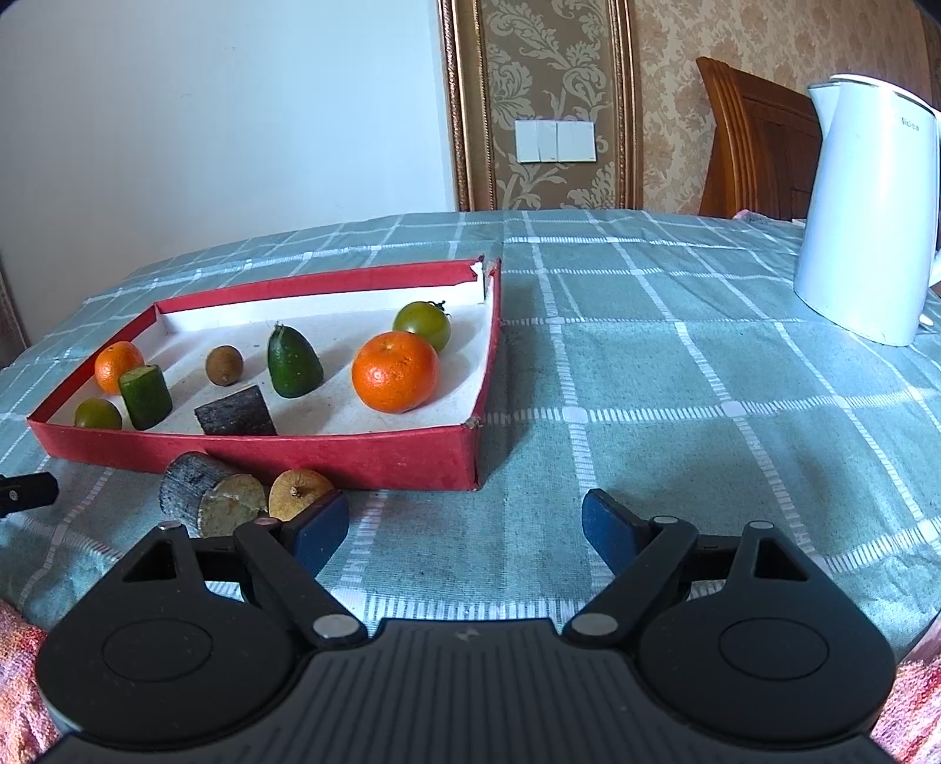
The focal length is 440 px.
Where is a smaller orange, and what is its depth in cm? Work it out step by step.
Position in the image: (396, 372)
Opposite edges: (350, 372), (439, 372)
Apparent size = 439 - 350 = 89 px
Real size ≈ 4.5 cm
Depth = focal length × real size / apparent size = 440 × 4.5 / 89 = 22.2 cm
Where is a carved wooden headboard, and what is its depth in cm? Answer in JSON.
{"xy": [753, 141], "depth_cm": 76.4}
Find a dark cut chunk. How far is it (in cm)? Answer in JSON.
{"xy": [237, 413], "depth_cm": 18.3}
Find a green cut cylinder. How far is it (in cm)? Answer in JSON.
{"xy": [146, 397], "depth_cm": 22.2}
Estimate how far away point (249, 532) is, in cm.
8.4
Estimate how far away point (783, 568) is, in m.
0.067
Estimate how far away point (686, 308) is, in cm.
30.8
